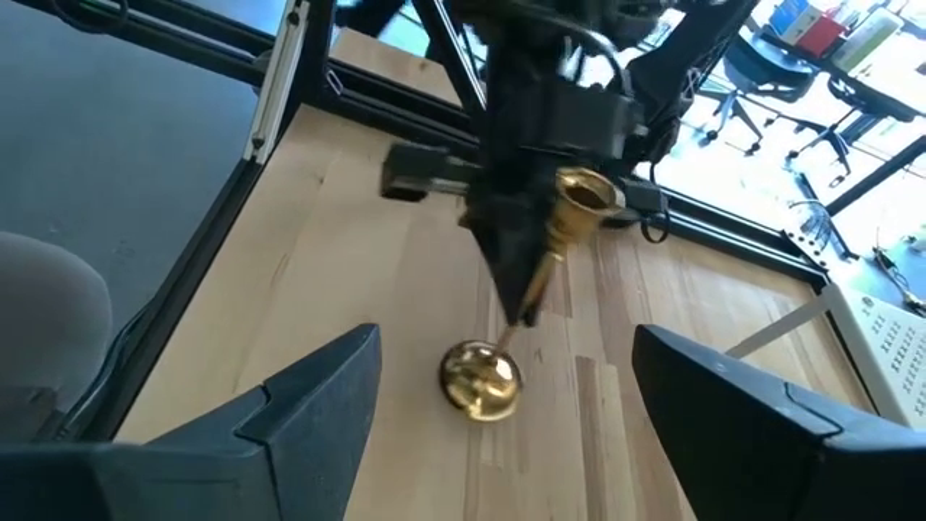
- For alignment with the brass candle holder located at (481, 374), how much vertical motion in the tool frame does the gripper need, in cm? Tell me briefly.
- Jog 16 cm down.
- Hey, is the white perforated stand located at (883, 330) within 60 cm of your fingertips right now?
- Yes
- Approach-axis distance from fingertips to the brass candle holder located at (481, 374), please. In cm, please. Tell me briefly.
- About 22 cm along the axis.
